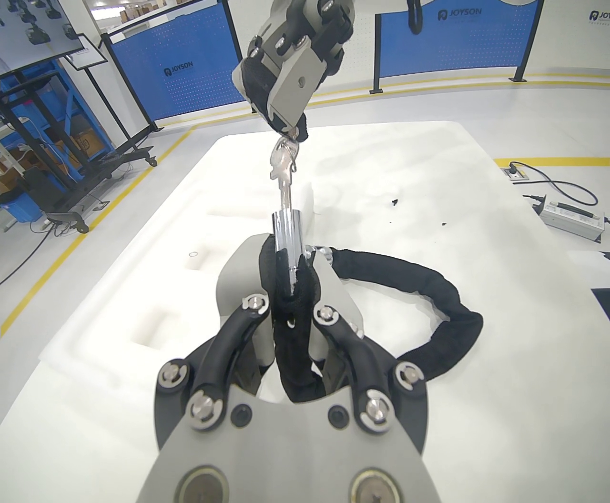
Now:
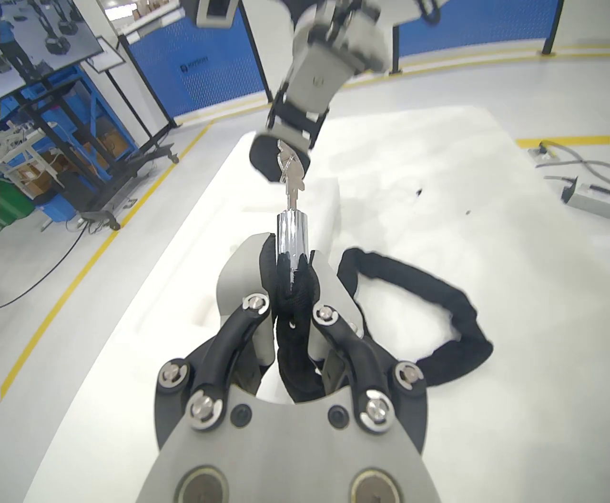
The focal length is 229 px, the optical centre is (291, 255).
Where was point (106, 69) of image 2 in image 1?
[86, 67]
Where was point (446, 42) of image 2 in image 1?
[425, 65]
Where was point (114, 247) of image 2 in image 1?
[81, 250]
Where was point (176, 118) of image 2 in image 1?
[157, 121]
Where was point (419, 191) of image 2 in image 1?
[395, 201]
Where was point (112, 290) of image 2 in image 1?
[75, 298]
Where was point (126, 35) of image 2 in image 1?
[109, 34]
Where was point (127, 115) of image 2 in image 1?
[105, 114]
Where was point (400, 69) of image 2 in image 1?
[381, 89]
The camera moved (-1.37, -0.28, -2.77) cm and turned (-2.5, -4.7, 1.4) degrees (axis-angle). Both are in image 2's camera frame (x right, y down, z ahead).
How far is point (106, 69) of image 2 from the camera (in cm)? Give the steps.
Match in image 1: (86, 67)
Lens distortion: too large to triangulate
Estimated depth ≈ 196.4 cm
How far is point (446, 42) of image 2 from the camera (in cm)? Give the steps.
Match in image 1: (425, 65)
Lens distortion: too large to triangulate
Estimated depth ≈ 205.2 cm
